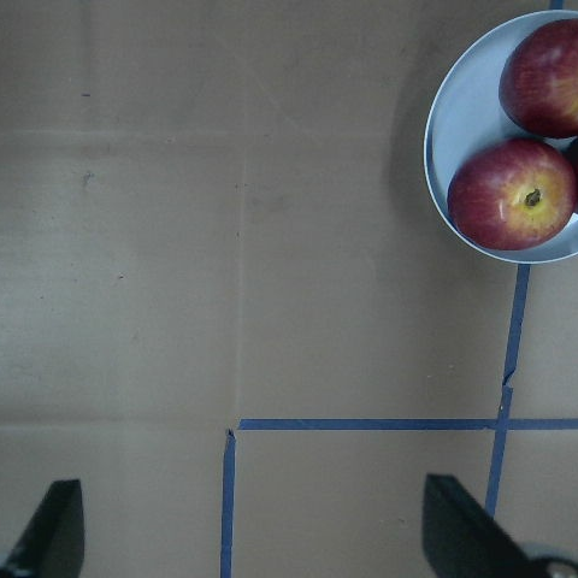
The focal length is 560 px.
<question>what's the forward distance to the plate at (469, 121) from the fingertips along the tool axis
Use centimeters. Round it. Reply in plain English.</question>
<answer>It's 28 centimetres.</answer>
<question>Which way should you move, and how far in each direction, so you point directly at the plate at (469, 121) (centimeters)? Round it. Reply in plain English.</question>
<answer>The offset is 18 centimetres right and 16 centimetres up.</answer>
